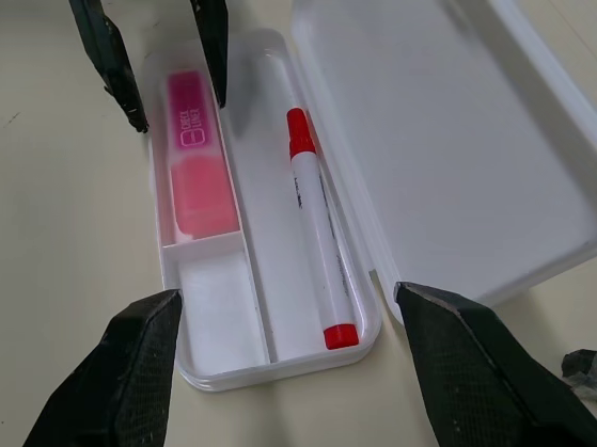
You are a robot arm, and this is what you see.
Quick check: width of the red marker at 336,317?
Approx. 13 millimeters.
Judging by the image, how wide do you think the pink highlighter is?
Approx. 30 millimeters.
